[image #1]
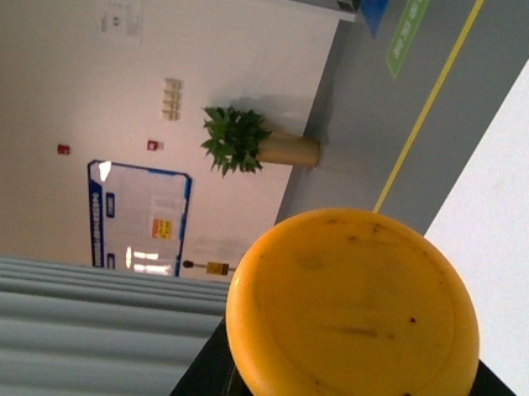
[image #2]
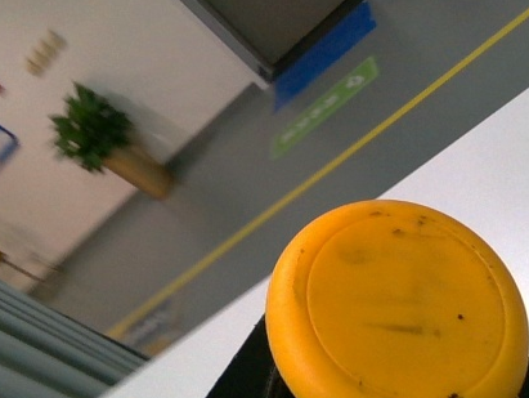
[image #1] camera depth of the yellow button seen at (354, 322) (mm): 68
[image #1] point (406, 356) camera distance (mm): 66
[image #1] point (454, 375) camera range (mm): 66
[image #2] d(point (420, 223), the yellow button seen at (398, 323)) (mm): 16
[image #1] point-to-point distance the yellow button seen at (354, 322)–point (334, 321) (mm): 3
